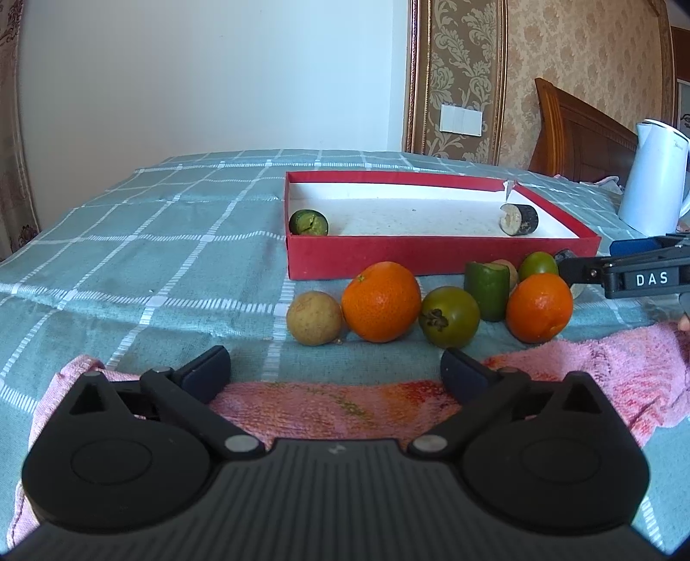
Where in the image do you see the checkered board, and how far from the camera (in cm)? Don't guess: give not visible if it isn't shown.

not visible

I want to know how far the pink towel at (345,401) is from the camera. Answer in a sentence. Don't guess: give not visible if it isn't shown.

The pink towel at (345,401) sits about 12.2 cm away.

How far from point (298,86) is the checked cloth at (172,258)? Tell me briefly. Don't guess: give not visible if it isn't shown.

Looks like 77.1 cm.

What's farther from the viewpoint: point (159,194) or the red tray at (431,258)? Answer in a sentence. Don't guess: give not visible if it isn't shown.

Point (159,194) is more distant.

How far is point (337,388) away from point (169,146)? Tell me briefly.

Around 91.9 cm, point to point.

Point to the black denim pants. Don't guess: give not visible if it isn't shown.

not visible

